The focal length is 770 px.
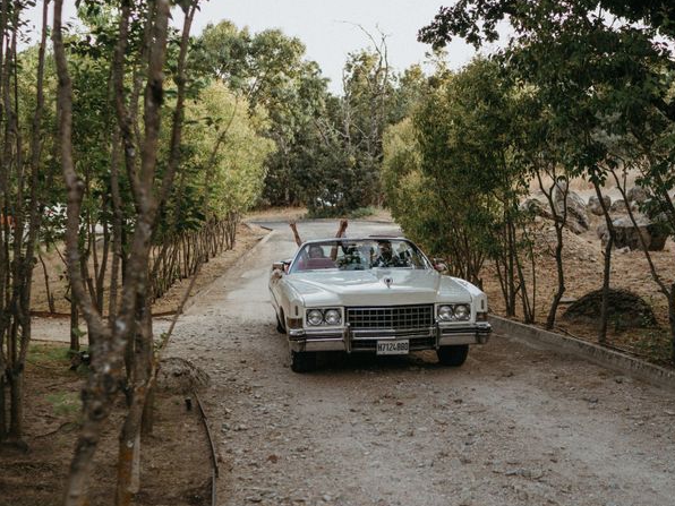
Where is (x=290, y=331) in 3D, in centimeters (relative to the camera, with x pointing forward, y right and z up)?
(864, -52, -87)

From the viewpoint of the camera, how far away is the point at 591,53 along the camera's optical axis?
7.97 metres

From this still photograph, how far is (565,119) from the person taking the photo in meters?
8.62

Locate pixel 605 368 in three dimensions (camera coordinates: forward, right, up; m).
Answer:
(9.35, 3.25, -1.40)

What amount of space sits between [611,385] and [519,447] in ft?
8.79

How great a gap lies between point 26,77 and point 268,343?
1758cm

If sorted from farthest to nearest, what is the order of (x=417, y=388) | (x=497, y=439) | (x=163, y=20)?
(x=417, y=388)
(x=497, y=439)
(x=163, y=20)

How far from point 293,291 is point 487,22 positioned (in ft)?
17.3

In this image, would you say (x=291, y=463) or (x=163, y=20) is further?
(x=291, y=463)

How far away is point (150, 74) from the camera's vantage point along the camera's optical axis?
122 inches

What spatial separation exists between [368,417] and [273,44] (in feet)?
149

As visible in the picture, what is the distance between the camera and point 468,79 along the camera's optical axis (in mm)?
11714

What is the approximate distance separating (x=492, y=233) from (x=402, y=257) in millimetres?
3224

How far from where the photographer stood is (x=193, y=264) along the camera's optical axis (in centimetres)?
2425

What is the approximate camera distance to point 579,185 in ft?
131

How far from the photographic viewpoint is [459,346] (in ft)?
30.5

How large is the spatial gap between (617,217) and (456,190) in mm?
13839

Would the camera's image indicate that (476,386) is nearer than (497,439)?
No

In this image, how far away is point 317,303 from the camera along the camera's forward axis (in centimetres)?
858

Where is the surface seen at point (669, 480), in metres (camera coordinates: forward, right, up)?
(5.47, 2.36, -1.62)

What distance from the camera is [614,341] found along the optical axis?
11077mm

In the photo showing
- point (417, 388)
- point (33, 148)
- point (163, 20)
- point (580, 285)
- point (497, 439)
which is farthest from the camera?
point (580, 285)

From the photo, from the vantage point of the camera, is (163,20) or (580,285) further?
(580,285)
